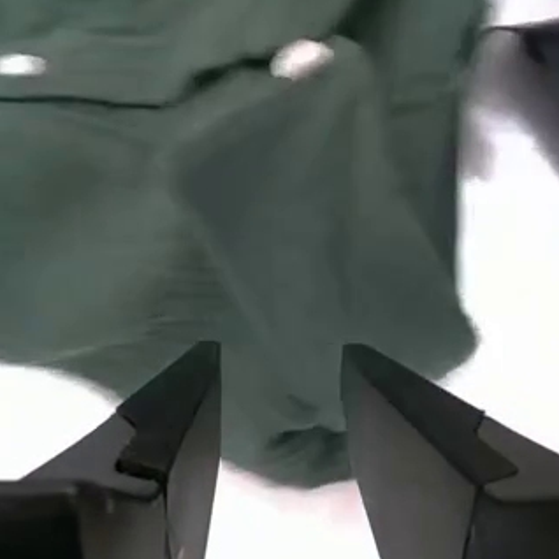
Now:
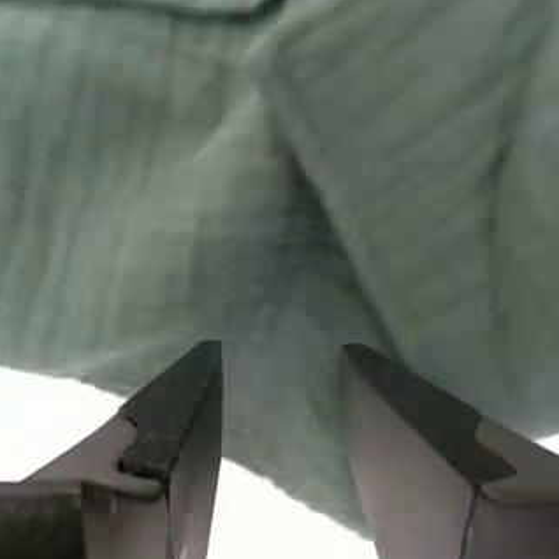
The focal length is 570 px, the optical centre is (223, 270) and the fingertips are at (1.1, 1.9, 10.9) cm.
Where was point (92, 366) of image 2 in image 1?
[65, 358]
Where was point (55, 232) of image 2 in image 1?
[40, 260]
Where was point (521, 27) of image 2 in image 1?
[333, 140]
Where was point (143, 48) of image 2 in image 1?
[91, 132]
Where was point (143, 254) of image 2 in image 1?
[108, 274]
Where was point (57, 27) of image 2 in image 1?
[30, 119]
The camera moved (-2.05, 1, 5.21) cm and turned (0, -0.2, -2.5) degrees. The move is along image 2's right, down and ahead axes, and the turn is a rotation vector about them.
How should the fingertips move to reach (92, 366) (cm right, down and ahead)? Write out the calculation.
Match in image 1: (65, 358)
Lens distortion: small
Corrected for the turn = (65, 358) rotated by (0, 0.2, 2.5) degrees = (63, 351)
Shift in x = 63 - 92 = -29 px
Pixels from centre = 63 - 223 = -160 px
Depth = (focal length * move right - pixels from centre * move ahead) / shift = (570 * (-2.05) - (-160) * 5.21) / (-29) = (-1168.5 - (-833.6)) / (-29) = -334.9 / (-29) = 11.5 cm
Right of the camera = (x - centre x) * depth / focal length = (92 - 223) * 11.5 / 570 = -2.6 cm
Down from the camera = (y - centre y) * depth / focal length = (366 - 270) * 11.5 / 570 = 1.9 cm
From the fingertips = (right, down, depth) - fingertips = (-2.6, 1.9, 11.5) - (1.1, 1.9, 10.9) = (-3.7, 0.0, 0.6) cm
Is that point where the fingertips would close? maybe
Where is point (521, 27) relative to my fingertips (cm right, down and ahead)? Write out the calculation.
Match in image 1: (333, 140)
Lens distortion: small
Corrected for the turn = (333, 140) rotated by (0, 0.2, 2.5) degrees = (341, 145)
Shift in x = 341 - 521 = -180 px
Pixels from centre = 341 - 223 = 118 px
Depth = (focal length * move right - pixels from centre * move ahead) / shift = (570 * (-2.05) - 118 * 5.21) / (-180) = (-1168.5 - 614.78) / (-180) = -1783.28 / (-180) = 9.9 cm
Right of the camera = (x - centre x) * depth / focal length = (521 - 223) * 9.9 / 570 = 5.2 cm
Down from the camera = (y - centre y) * depth / focal length = (27 - 270) * 9.9 / 570 = -4.2 cm
From the fingertips = (right, down, depth) - fingertips = (5.2, -4.2, 9.9) - (1.1, 1.9, 10.9) = (4.1, -6.1, -1.0) cm
Is that point where the fingertips would close? no
